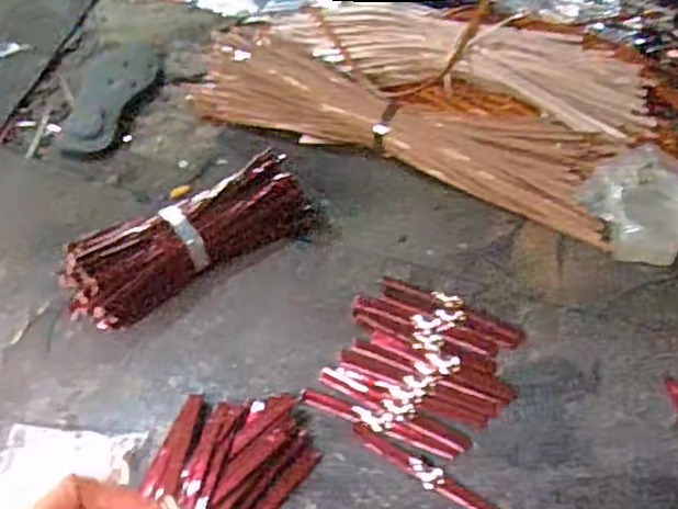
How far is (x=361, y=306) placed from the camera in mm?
675

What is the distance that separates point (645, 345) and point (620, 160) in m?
0.230

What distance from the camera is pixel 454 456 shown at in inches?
23.13

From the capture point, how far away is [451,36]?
0.843m

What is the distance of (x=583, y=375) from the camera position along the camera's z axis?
623 millimetres

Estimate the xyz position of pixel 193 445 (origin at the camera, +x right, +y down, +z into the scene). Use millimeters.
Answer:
(-122, 160, 584)

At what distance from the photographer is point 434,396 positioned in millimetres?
619

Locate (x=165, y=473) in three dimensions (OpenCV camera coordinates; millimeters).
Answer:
(-144, 181, 576)

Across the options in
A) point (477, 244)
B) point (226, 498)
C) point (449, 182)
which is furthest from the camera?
point (449, 182)

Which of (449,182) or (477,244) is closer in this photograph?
(477,244)

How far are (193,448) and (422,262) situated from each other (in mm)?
289

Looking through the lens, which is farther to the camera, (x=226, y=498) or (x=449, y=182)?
(x=449, y=182)

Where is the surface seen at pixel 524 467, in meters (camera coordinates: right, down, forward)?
(0.154, 0.177, 0.578)

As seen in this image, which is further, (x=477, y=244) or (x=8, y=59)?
(x=8, y=59)

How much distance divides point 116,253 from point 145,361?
10.9 centimetres

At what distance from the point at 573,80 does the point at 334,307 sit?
418mm

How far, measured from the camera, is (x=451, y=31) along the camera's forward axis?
845 millimetres

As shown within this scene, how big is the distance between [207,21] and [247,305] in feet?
1.793

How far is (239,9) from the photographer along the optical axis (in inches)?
41.73

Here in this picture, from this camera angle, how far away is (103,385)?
64.6 centimetres

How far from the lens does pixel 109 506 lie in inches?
14.10

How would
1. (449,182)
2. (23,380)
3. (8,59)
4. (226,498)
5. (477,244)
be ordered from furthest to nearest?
(8,59), (449,182), (477,244), (23,380), (226,498)

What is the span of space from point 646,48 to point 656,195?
28.5 cm
